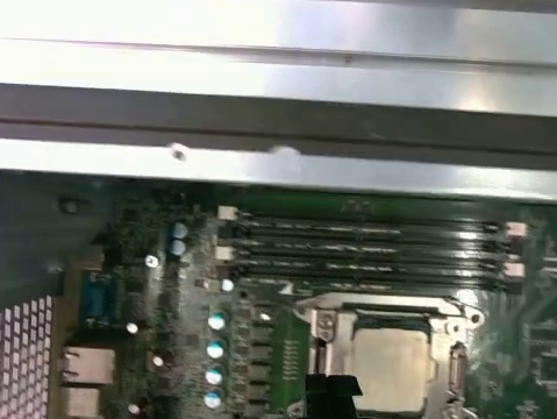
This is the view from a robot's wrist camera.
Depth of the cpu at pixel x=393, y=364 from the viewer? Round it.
0.24 m
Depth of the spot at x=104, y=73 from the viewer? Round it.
0.27 m
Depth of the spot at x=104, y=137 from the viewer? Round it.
0.10 m
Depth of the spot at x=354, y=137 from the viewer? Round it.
0.10 m
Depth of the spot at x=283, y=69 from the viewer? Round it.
0.28 m
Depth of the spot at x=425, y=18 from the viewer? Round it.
0.28 m
